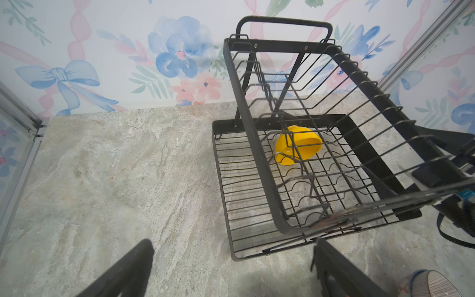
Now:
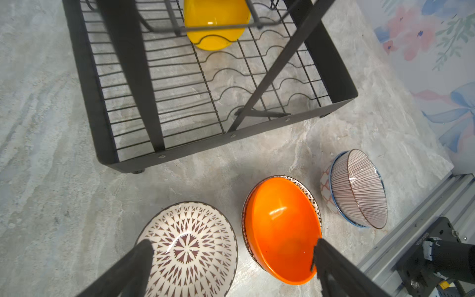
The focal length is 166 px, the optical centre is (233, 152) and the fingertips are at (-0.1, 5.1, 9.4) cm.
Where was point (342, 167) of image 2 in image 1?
[423, 289]
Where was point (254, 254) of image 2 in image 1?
out of view
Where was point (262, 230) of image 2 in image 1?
out of view
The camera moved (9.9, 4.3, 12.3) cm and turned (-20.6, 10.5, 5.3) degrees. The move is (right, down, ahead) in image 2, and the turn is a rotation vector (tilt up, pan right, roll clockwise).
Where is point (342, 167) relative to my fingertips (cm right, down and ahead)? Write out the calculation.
Match in image 1: (423, 289)
Lens distortion: small, but non-square pixels can throw off triangulation
Depth by eye ≈ 25.1 cm
Right of the camera ≈ 16.5 cm
Down from the camera ≈ 2.1 cm
Offset = (right, down, depth) - fingertips = (16.5, 2.1, 25.1) - (-0.1, 5.1, 9.4) = (16.6, -3.0, 15.7) cm
Between the fingers? no
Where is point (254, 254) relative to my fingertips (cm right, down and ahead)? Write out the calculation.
Match in image 1: out of view, so can't triangulate
Depth by eye ≈ 19.0 cm
Right of the camera ≈ 2.4 cm
Down from the camera ≈ 10.9 cm
Offset = (right, down, depth) - fingertips = (2.4, 10.9, 19.0) - (-0.1, 5.1, 9.4) = (2.5, 5.8, 9.6) cm
Between the fingers? no
